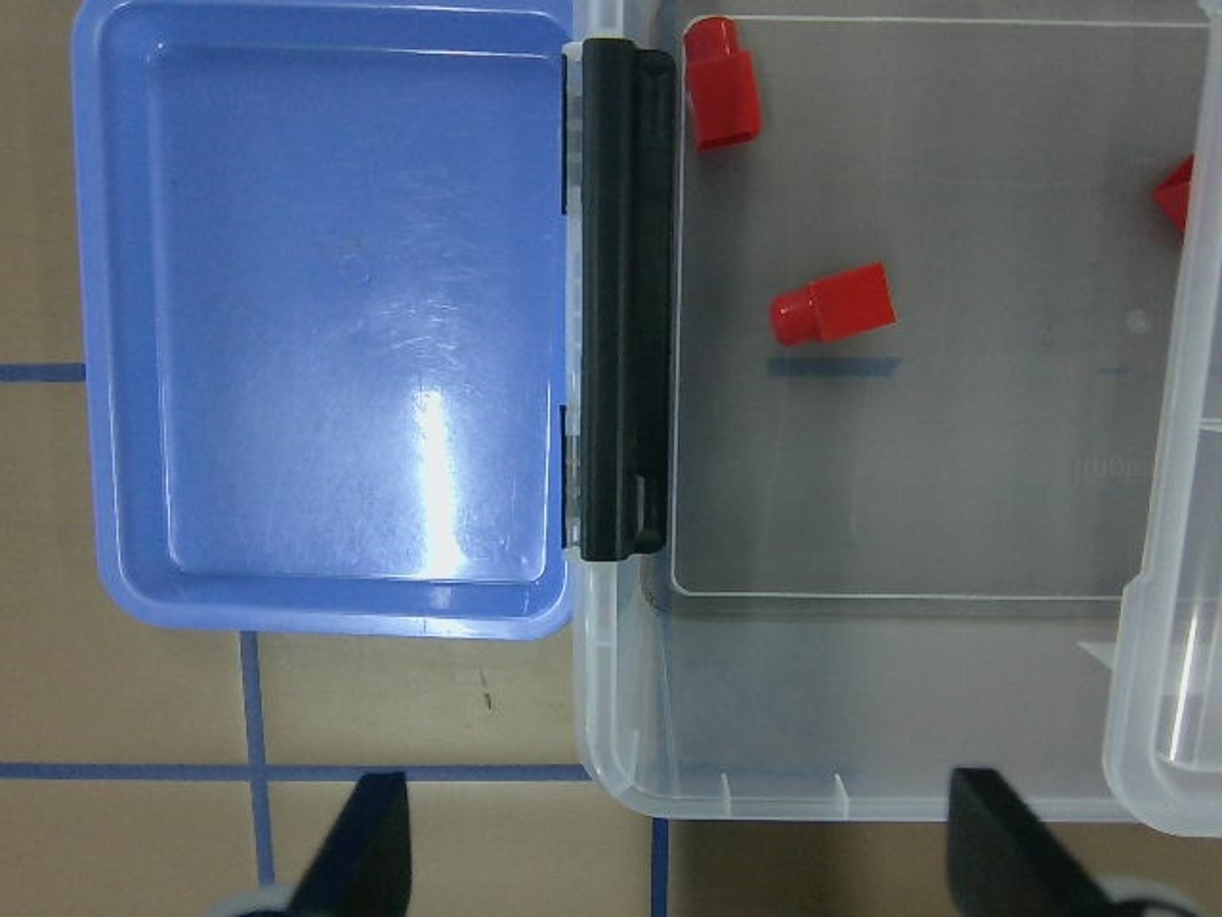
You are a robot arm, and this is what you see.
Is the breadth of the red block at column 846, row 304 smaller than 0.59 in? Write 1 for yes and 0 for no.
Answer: 0
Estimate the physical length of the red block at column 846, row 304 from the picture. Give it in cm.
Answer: 5.8 cm
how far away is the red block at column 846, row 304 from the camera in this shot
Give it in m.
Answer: 0.437 m
